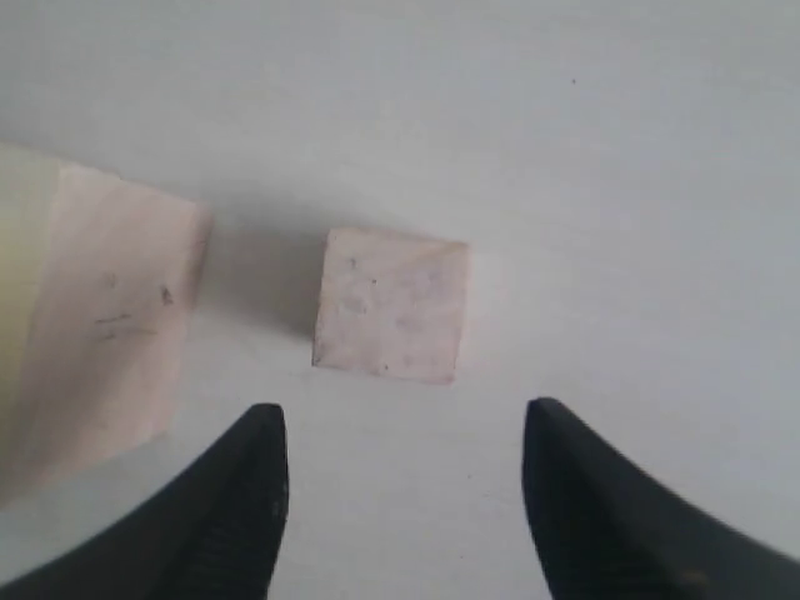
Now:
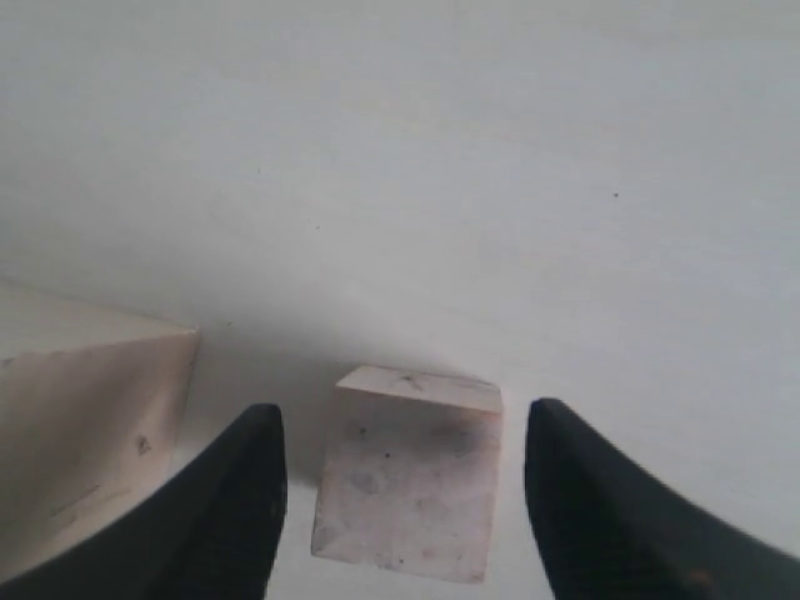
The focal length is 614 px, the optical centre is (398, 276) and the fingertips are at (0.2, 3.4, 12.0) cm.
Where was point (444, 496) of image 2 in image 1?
[421, 314]
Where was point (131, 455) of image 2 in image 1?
[157, 300]
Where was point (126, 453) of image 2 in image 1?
[152, 296]
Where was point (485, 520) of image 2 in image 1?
[455, 331]
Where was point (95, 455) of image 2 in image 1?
[129, 286]
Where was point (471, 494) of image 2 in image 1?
[443, 310]
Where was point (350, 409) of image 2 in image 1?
[341, 245]
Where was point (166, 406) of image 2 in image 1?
[184, 271]
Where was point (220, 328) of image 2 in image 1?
[229, 211]
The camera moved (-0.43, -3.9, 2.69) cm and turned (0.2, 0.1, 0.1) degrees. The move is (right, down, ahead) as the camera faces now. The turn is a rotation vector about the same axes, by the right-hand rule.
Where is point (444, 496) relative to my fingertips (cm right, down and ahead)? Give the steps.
Match in image 1: (421, 314)
Lens distortion: small
With the camera's turn undone = (421, 314) rotated by (-0.2, -0.1, -0.1) degrees = (420, 316)
Shift in y = 316 - 496 = -180 px
Pixels from centre = 316 - 276 = 40 px
Depth = (focal length * move down - pixels from centre * move ahead) / shift = (614 * (-3.9) - 40 * 2.69) / (-180) = (-2394.6 - 107.6) / (-180) = -2502.2 / (-180) = 13.9 cm
Right of the camera = (x - centre x) * depth / focal length = (444 - 398) * 13.9 / 614 = 1.0 cm
Down from the camera = (y - centre y) * depth / focal length = (496 - 276) * 13.9 / 614 = 5.0 cm
From the fingertips = (right, down, depth) - fingertips = (1.0, 5.0, 13.9) - (0.2, 3.4, 12.0) = (0.8, 1.6, 1.9) cm
Between the fingers? no
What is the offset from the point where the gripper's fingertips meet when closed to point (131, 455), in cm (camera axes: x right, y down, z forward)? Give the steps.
Match in image 1: (157, 300)
Lens distortion: small
With the camera's turn undone = (157, 300) rotated by (-0.2, -0.1, -0.1) degrees = (156, 303)
Shift in y = 303 - 455 = -152 px
Pixels from centre = 303 - 276 = 27 px
Depth = (focal length * move down - pixels from centre * move ahead) / shift = (614 * (-3.9) - 27 * 2.69) / (-152) = (-2394.6 - 72.63) / (-152) = -2467.23 / (-152) = 16.2 cm
Right of the camera = (x - centre x) * depth / focal length = (131 - 398) * 16.2 / 614 = -7.0 cm
Down from the camera = (y - centre y) * depth / focal length = (455 - 276) * 16.2 / 614 = 4.7 cm
From the fingertips = (right, down, depth) - fingertips = (-7.0, 4.7, 16.2) - (0.2, 3.4, 12.0) = (-7.2, 1.3, 4.2) cm
Between the fingers? no
